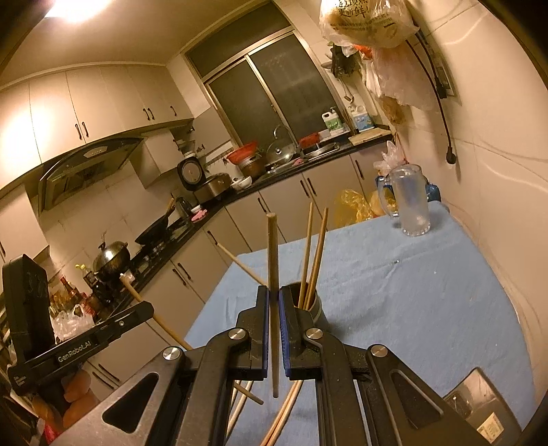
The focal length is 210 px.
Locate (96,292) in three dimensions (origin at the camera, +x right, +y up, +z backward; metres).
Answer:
(-0.925, -0.291, -0.807)

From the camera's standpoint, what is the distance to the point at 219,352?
0.071 m

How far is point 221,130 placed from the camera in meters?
1.914

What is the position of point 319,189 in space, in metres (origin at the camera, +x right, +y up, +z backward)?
(0.352, 0.340, -1.452)

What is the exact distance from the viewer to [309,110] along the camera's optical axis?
66.97 inches

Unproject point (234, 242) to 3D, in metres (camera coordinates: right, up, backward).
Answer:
(-0.298, -0.046, -1.735)

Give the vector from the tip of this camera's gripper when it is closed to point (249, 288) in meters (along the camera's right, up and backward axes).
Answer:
(-0.058, -0.101, -0.430)

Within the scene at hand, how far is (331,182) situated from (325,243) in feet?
3.159

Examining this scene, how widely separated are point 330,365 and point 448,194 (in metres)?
0.864

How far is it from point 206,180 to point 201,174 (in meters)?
0.079

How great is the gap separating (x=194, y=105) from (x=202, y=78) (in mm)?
336

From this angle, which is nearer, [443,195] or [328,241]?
[328,241]

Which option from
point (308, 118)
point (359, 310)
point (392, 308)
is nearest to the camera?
point (392, 308)

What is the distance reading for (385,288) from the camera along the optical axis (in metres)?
0.339

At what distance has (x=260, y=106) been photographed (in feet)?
5.815

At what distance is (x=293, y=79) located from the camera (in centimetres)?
156.8

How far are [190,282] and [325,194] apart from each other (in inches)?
43.14

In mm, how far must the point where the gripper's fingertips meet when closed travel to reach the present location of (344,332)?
250

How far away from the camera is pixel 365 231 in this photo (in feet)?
1.708

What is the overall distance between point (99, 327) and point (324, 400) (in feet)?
0.525

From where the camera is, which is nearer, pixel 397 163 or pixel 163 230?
pixel 397 163

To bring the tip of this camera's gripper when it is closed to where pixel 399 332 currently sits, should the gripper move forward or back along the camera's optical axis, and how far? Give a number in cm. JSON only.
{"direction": "forward", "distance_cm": 12.4}

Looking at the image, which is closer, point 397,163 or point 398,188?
point 398,188

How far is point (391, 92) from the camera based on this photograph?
433mm

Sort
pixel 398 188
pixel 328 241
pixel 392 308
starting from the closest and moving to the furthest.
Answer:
pixel 392 308
pixel 398 188
pixel 328 241

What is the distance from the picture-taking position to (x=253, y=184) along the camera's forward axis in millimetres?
1659

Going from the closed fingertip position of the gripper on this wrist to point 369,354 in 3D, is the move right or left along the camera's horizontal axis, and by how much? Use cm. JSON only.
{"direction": "right", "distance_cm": 3.8}
